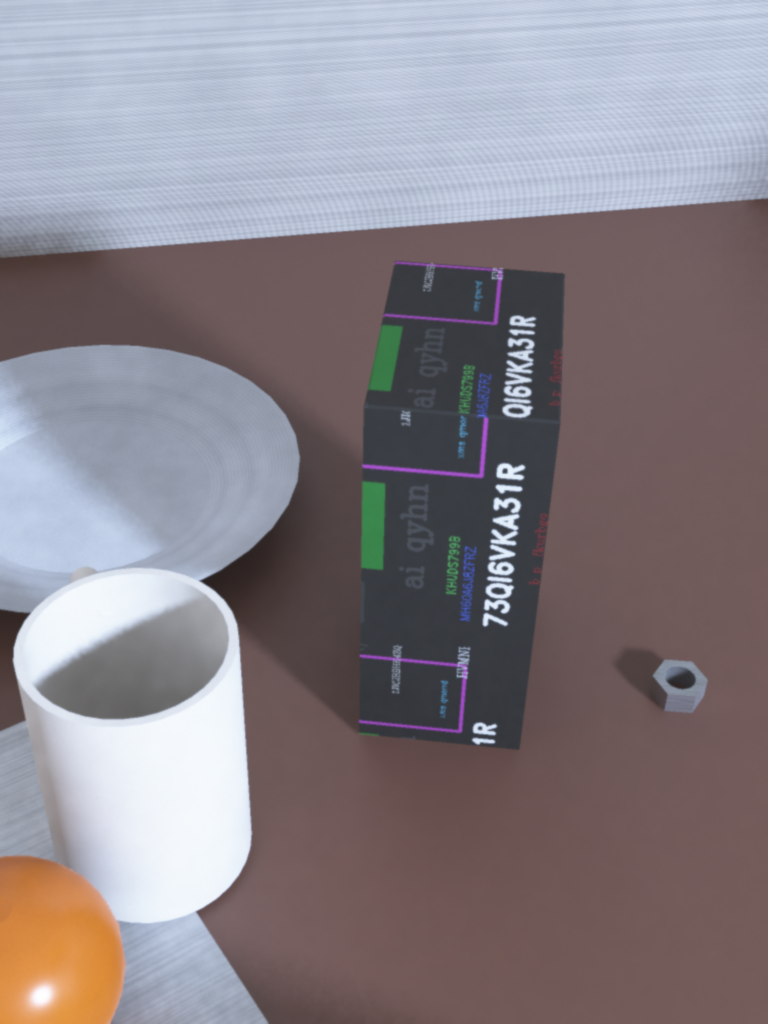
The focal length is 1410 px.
straight-line distance the nut @ (681, 677) to the box @ (457, 499)	161 mm
the nut @ (681, 677) depth value	579 mm
extra depth of pixel (54, 530) over the mug @ (149, 773)	205 mm
closer one (pixel (61, 842), pixel (577, 394))	Pixel (61, 842)
distance camera to pixel (501, 679)	528 mm
farther item, the box @ (457, 499) vs pixel (251, 150)	Pixel (251, 150)
pixel (382, 561) vs pixel (115, 512) nearer	Pixel (382, 561)
